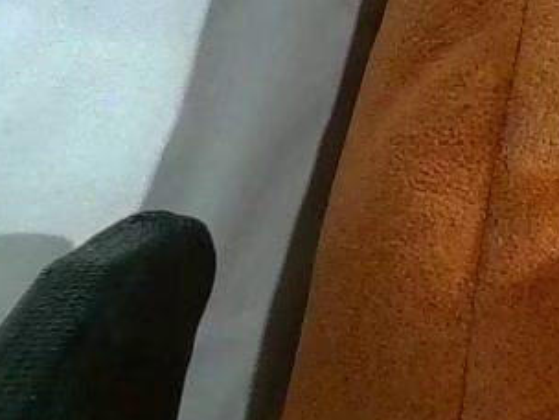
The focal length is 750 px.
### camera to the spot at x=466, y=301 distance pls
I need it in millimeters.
Close to 91 millimeters.

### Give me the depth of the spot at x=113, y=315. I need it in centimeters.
Approximately 7.8 centimeters.

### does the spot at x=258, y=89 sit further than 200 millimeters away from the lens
no

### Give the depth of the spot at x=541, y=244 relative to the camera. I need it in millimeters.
The camera is 90 millimeters from the spot at x=541, y=244.

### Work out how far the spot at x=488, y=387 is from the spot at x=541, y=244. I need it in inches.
I get 0.7 inches.

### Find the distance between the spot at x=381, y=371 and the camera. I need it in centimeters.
9.4 centimeters, roughly.

